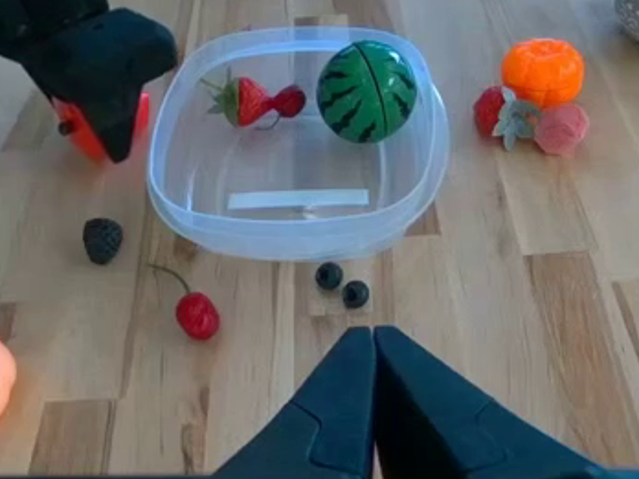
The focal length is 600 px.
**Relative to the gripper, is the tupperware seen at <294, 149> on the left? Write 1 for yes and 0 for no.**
1

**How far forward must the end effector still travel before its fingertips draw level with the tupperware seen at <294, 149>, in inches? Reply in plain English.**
The gripper's remaining advance to be level with the tupperware seen at <294, 149> is 12.3 in.

